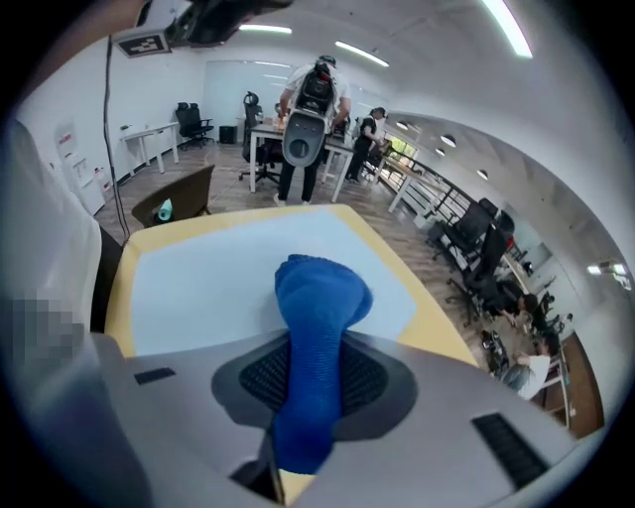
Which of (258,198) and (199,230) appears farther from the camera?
(258,198)

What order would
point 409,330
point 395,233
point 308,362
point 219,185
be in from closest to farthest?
1. point 308,362
2. point 409,330
3. point 219,185
4. point 395,233

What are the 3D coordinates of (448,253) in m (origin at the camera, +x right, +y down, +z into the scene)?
(2.261, -0.021, 2.145)

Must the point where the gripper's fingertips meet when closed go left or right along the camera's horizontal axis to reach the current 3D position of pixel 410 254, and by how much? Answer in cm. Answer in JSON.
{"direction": "right", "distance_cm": 121.2}

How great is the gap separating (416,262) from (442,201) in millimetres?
1819

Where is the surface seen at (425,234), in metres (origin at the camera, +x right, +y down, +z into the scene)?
(1.943, -0.372, 2.422)

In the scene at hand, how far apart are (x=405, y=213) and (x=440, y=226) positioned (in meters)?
0.765

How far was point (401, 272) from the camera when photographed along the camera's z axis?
1.087 feet

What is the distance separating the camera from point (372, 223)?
6.743ft

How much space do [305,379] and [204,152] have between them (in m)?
4.171

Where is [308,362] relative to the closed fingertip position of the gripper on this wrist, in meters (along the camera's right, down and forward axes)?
(0.000, 0.007, -0.034)

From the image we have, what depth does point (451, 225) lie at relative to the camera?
1936 millimetres

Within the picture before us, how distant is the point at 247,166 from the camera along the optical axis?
2.272 m

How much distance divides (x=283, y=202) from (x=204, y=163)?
196.9cm

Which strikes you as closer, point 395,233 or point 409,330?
point 409,330

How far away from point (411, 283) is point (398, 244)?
1.802 meters

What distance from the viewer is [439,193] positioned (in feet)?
7.535

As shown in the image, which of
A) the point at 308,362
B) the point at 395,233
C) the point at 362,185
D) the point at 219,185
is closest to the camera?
the point at 308,362

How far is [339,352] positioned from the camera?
0.259ft

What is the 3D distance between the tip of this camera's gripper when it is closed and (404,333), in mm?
220

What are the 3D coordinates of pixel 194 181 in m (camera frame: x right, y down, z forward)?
(-0.628, -0.370, 0.574)

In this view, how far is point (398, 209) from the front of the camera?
9.209ft

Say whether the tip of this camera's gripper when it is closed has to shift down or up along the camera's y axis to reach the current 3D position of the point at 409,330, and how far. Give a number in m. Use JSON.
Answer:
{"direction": "down", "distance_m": 0.088}

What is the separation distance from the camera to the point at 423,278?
5.154 feet

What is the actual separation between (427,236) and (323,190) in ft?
6.664

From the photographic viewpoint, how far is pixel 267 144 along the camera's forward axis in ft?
5.021
